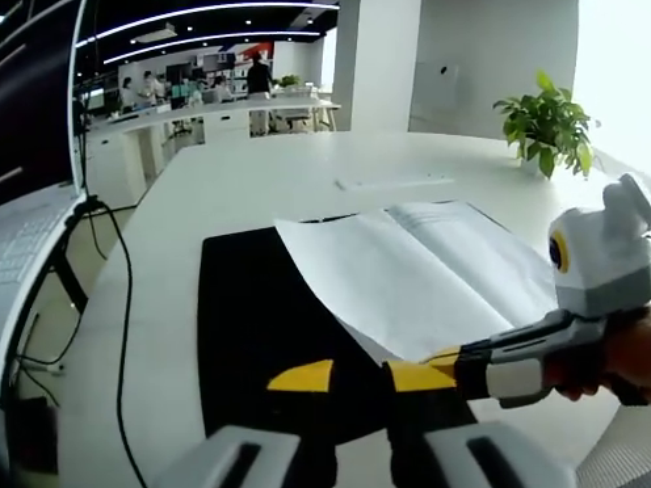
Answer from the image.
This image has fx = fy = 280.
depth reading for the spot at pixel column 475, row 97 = 8 feet
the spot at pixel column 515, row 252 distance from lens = 1 foot
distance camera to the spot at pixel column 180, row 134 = 16 feet
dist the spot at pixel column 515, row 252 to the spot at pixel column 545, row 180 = 2 feet
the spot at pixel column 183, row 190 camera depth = 2 feet
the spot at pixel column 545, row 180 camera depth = 2 feet
